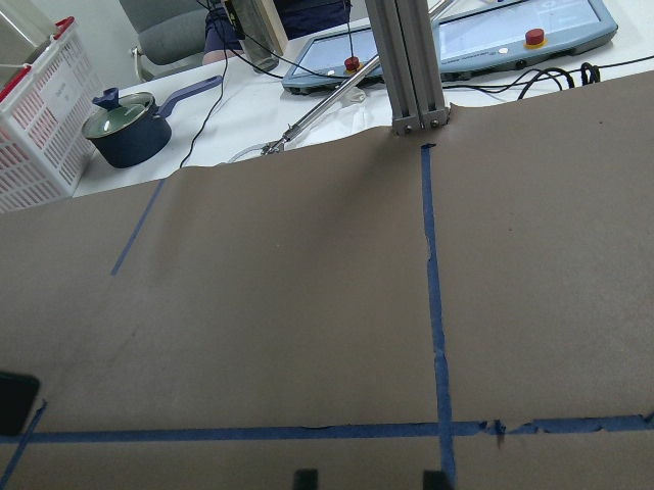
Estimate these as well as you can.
Operator: Which of the surface at x=528, y=398 and the surface at x=358, y=156 is the camera farther from? Reply in plain English.
Robot: Looks like the surface at x=358, y=156.
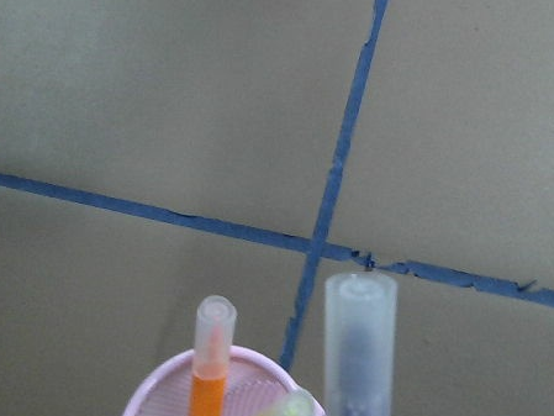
Operator: Which of the surface at x=406, y=128 and the surface at x=301, y=399 is the camera farther from? Reply in plain English.
Robot: Looks like the surface at x=406, y=128.
